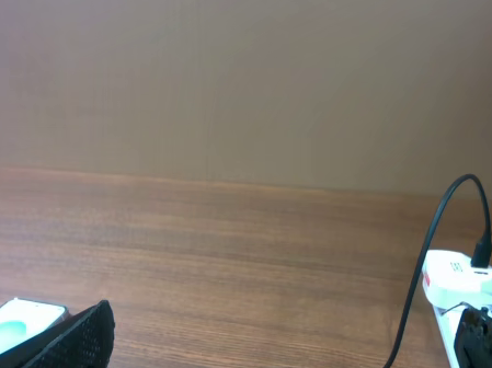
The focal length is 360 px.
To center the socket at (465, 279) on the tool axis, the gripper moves 17 centimeters right and 14 centimeters down.
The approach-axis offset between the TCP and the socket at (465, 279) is 19 centimeters.
